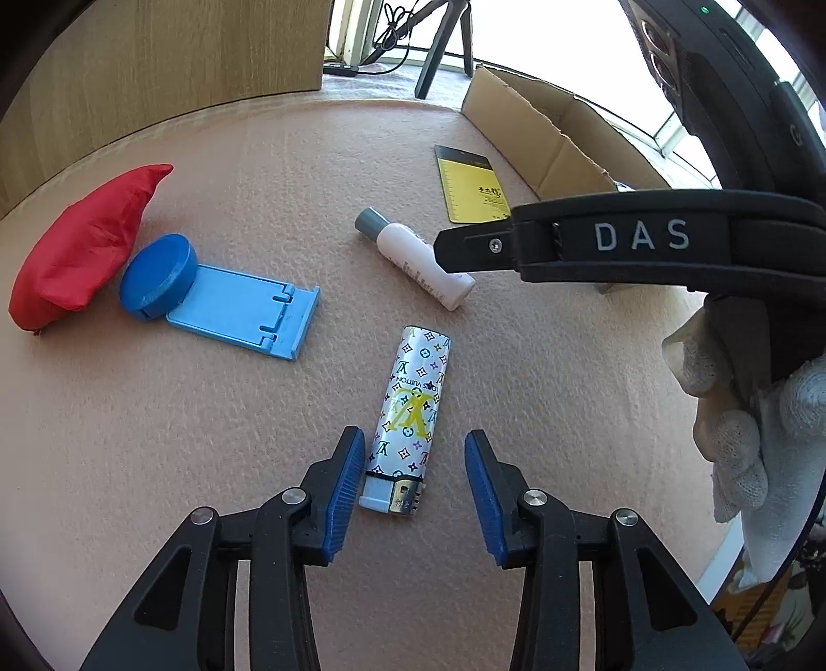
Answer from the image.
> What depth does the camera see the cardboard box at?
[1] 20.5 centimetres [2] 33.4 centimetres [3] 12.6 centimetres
1
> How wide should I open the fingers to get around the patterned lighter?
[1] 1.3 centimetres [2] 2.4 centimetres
2
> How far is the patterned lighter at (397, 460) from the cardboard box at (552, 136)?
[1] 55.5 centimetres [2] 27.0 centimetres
2
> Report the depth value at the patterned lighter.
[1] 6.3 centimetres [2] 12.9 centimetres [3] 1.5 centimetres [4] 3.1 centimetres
2
